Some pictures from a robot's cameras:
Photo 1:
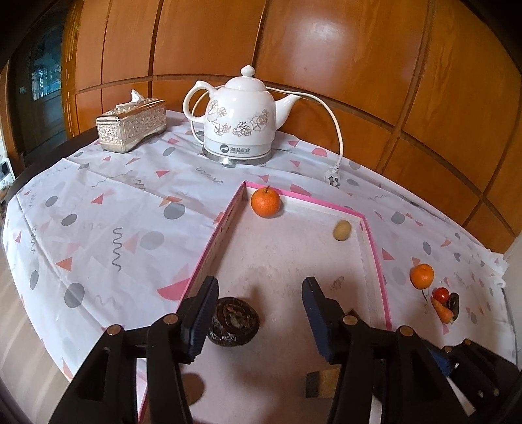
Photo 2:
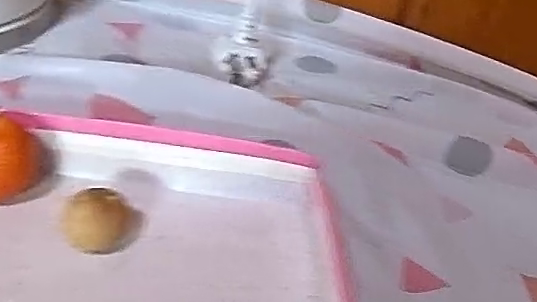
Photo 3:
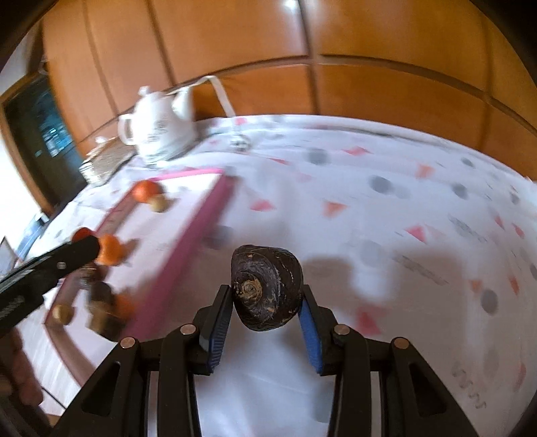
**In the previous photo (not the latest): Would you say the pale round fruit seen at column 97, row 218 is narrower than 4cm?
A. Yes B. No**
A

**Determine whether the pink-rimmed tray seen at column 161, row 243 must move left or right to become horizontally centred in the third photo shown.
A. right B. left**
A

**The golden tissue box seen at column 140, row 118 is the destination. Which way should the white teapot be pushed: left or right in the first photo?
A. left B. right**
A

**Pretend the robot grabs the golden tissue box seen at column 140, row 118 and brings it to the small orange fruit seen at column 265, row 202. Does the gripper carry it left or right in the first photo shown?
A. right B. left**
A

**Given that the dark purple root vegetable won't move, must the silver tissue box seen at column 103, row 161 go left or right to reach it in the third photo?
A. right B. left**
A

